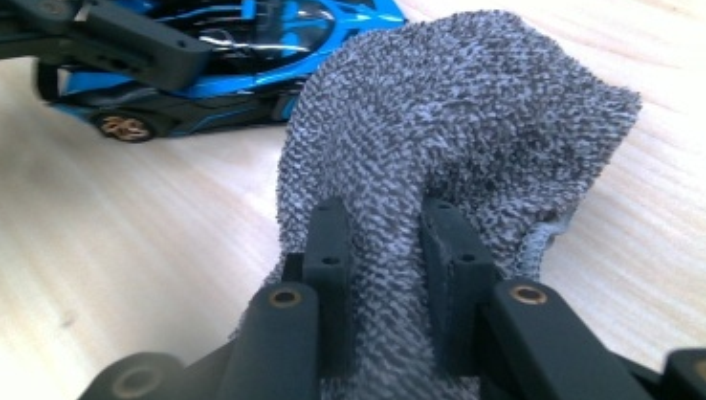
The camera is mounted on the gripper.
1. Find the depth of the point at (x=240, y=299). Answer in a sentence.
Along the camera's viewing axis, the point at (x=240, y=299) is 14.5 centimetres out.
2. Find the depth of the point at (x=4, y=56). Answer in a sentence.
Along the camera's viewing axis, the point at (x=4, y=56) is 12.0 centimetres out.
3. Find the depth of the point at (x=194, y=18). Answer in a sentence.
Along the camera's viewing axis, the point at (x=194, y=18) is 16.1 centimetres out.
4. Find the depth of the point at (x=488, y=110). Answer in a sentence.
Along the camera's viewing axis, the point at (x=488, y=110) is 8.1 centimetres out.
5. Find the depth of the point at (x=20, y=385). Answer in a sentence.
Along the camera's viewing axis, the point at (x=20, y=385) is 14.0 centimetres out.
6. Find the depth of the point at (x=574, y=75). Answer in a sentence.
Along the camera's viewing axis, the point at (x=574, y=75) is 8.7 centimetres out.
